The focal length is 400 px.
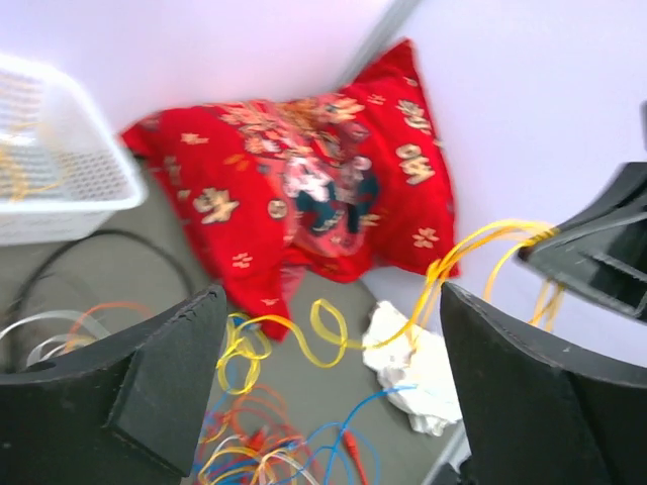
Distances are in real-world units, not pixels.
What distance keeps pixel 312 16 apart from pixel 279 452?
73.2 cm

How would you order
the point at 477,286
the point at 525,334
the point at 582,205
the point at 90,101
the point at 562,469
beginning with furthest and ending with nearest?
the point at 477,286 → the point at 582,205 → the point at 90,101 → the point at 525,334 → the point at 562,469

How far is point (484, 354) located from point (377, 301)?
0.785m

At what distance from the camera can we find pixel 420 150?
77.0cm

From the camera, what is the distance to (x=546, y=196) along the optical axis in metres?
0.735

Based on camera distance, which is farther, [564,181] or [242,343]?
[564,181]

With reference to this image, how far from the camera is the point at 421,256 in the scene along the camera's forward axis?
80.3 centimetres

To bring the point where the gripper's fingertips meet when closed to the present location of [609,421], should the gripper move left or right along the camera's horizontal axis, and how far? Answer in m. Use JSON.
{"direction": "right", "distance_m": 0.040}

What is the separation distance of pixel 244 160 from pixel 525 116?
53.1 centimetres

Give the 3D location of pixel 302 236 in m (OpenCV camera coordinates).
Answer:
(-0.048, -0.011, 0.732)

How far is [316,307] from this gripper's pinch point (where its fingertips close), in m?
0.590

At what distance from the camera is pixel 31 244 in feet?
1.534

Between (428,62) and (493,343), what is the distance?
0.866 metres

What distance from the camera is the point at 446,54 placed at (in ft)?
2.681

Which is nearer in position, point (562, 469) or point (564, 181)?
point (562, 469)

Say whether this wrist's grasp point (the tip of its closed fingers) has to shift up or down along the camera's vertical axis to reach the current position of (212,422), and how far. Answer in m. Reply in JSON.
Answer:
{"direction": "down", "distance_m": 0.191}

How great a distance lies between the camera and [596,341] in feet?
2.313

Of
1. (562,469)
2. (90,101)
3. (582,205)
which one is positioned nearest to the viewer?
(562,469)

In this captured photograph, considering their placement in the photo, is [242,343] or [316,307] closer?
[242,343]

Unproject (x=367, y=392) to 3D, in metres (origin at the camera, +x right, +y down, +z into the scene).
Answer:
(0.065, 0.250, 0.659)

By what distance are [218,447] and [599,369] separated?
460 mm

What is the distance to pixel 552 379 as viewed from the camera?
7.1 centimetres

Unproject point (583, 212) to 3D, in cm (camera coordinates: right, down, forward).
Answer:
(16.8, -2.0, 25.8)

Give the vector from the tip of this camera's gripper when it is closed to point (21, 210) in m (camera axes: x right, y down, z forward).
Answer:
(-0.296, -0.050, 0.226)

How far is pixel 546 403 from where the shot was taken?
0.242 ft

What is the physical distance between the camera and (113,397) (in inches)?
2.93

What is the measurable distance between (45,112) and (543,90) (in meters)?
0.822
